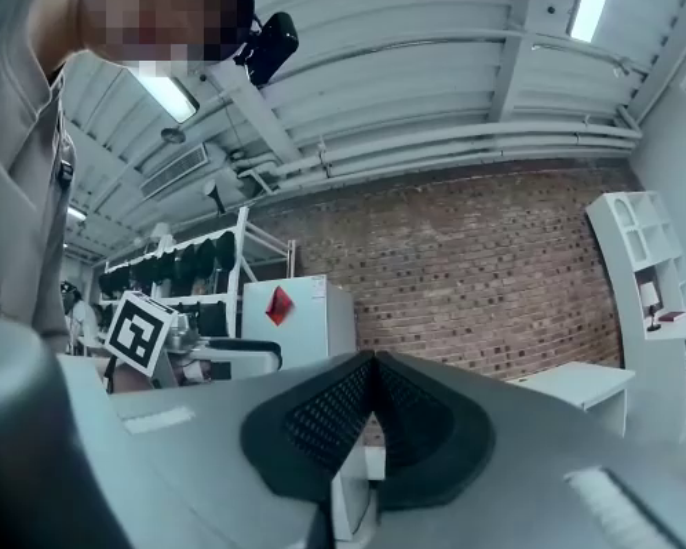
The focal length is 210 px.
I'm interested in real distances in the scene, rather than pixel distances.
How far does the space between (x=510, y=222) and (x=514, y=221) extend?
40 millimetres

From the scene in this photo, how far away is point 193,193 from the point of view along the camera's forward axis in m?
1.888

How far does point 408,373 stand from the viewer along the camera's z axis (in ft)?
0.285

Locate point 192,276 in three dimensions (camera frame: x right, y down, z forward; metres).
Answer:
(-1.026, 0.030, 1.308)

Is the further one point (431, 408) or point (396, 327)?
point (396, 327)

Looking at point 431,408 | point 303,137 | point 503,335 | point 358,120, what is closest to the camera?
point 431,408

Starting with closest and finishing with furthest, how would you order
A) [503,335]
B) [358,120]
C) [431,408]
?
[431,408]
[503,335]
[358,120]

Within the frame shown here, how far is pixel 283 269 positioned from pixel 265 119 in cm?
120.8

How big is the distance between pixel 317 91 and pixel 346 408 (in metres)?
1.835

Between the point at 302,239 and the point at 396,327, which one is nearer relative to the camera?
the point at 396,327

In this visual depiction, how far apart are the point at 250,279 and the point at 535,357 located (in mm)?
1971

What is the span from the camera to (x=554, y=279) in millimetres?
1054

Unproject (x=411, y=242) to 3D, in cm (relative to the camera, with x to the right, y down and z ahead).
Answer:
(51.5, -24.4, 150.7)

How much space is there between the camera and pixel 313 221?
1.856 meters

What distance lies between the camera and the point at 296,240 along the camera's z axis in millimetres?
1871

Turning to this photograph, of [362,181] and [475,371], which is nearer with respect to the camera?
[475,371]

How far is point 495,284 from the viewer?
1.224 meters

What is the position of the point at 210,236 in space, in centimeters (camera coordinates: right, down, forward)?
(-91.6, -24.0, 133.5)

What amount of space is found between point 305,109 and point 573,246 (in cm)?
243.6

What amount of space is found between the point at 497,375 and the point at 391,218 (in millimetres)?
1409

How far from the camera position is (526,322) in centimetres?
109.2

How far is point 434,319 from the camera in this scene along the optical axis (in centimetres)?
133.6

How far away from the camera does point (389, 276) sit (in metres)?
1.512
